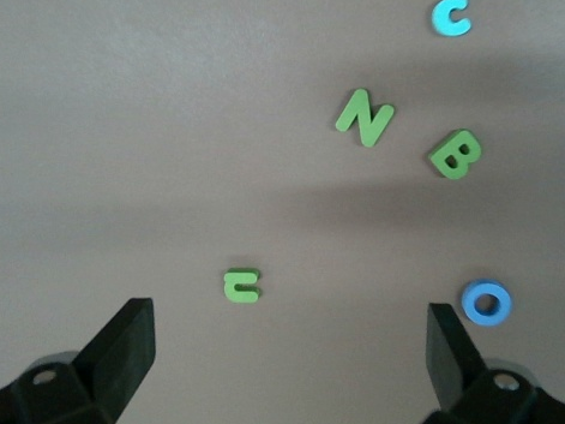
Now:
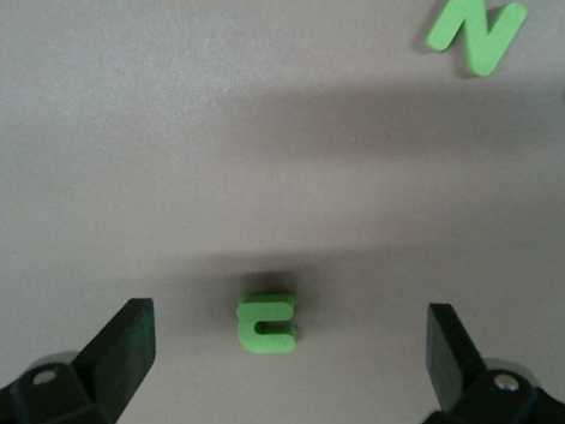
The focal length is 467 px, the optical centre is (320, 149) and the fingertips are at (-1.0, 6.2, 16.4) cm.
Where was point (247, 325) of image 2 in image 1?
[229, 285]
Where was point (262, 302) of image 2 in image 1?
[238, 272]
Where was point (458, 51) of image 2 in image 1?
[354, 131]
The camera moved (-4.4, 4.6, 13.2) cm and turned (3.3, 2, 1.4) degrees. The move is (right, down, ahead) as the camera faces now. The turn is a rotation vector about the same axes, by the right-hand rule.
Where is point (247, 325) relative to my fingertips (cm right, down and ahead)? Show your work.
Same point in image 1: (229, 285)
Lens distortion: small
Without the rotation = (229, 285) rotated by (-3.3, -2, -1.4) degrees = (214, 318)
Parallax in x = 214 − 247 = -33 px
Pixels from centre = 214 − 320 = -106 px
Depth = (focal length × move right − pixels from centre × move ahead) ÷ parallax = (467 × (-4.4) − (-106) × 13.2) ÷ (-33) = (-2054.8 − (-1399.2)) ÷ (-33) = -655.6 ÷ (-33) = 19.9 cm
Right of the camera = (x − centre x) × depth ÷ focal length = (247 − 320) × 19.9 ÷ 467 = -3.1 cm
Down from the camera = (y − centre y) × depth ÷ focal length = (325 − 149) × 19.9 ÷ 467 = 7.5 cm
Offset = (right, down, depth) − fingertips = (-3.1, 7.5, 19.9) − (-1.0, 6.2, 16.4) = (-2.1, 1.3, 3.5) cm
Is that point where the fingertips would close? no
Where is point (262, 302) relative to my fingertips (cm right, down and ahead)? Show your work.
Same point in image 1: (238, 272)
Lens distortion: small
Without the rotation = (238, 272) rotated by (-3.3, -2, -1.4) degrees = (223, 304)
Parallax in x = 223 − 262 = -39 px
Pixels from centre = 223 − 320 = -97 px
Depth = (focal length × move right − pixels from centre × move ahead) ÷ parallax = (467 × (-4.4) − (-97) × 13.2) ÷ (-39) = (-2054.8 − (-1280.4)) ÷ (-39) = -774.4 ÷ (-39) = 19.9 cm
Right of the camera = (x − centre x) × depth ÷ focal length = (262 − 320) × 19.9 ÷ 467 = -2.5 cm
Down from the camera = (y − centre y) × depth ÷ focal length = (302 − 149) × 19.9 ÷ 467 = 6.5 cm
Offset = (right, down, depth) − fingertips = (-2.5, 6.5, 19.9) − (-1.0, 6.2, 16.4) = (-1.5, 0.3, 3.5) cm
Is that point where the fingertips would close? no
